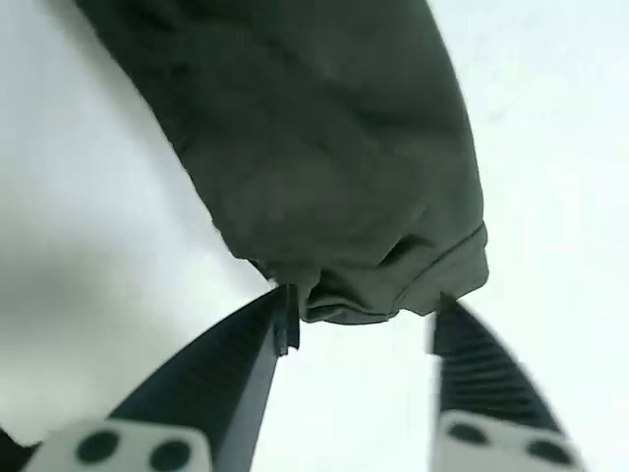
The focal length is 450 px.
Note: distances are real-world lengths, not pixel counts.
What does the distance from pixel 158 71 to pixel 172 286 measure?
0.10 metres

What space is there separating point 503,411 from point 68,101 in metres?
0.20

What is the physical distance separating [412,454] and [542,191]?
15.8 centimetres

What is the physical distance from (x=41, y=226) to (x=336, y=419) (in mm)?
175

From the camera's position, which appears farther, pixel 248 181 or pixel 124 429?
pixel 248 181

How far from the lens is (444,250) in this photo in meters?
0.21

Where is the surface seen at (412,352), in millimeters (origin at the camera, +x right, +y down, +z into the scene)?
(55, 65, 236)

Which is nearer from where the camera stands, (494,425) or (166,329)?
(494,425)

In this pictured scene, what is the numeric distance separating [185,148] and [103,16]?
2.41 inches

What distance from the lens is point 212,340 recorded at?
10.5cm

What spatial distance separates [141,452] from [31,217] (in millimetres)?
173

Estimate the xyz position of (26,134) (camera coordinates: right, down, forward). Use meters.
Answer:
(-0.124, -0.042, 0.196)

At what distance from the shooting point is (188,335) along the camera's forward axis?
222 mm

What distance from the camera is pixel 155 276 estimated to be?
214 mm

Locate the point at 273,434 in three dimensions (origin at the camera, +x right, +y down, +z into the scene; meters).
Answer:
(-0.019, 0.109, 0.238)

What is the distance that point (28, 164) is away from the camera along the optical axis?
0.651 ft

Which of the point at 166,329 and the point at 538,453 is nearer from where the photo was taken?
the point at 538,453

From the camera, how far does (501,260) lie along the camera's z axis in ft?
0.76

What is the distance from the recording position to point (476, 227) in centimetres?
21.2

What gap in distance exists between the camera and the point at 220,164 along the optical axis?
20.0cm

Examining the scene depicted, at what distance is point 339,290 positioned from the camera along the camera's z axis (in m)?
0.21
